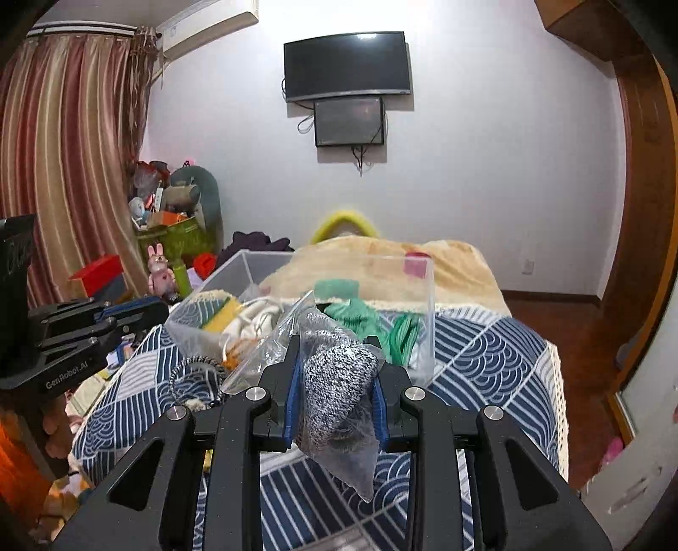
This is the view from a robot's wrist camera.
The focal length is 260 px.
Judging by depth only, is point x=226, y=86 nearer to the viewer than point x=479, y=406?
no

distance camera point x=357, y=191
about 5.0 feet

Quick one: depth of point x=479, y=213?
about 4.6 feet

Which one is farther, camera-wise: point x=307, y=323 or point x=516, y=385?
point x=516, y=385

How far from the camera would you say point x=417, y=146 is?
about 4.3 feet

